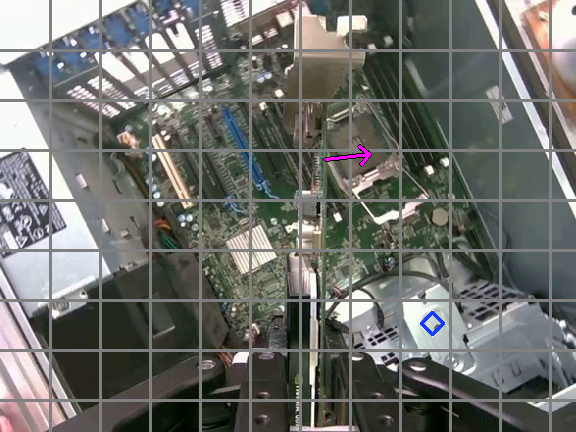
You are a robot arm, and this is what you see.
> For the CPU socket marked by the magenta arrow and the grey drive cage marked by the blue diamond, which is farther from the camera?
the CPU socket
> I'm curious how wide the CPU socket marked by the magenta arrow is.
0.079 m
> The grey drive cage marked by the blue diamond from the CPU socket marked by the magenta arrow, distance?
0.189 m
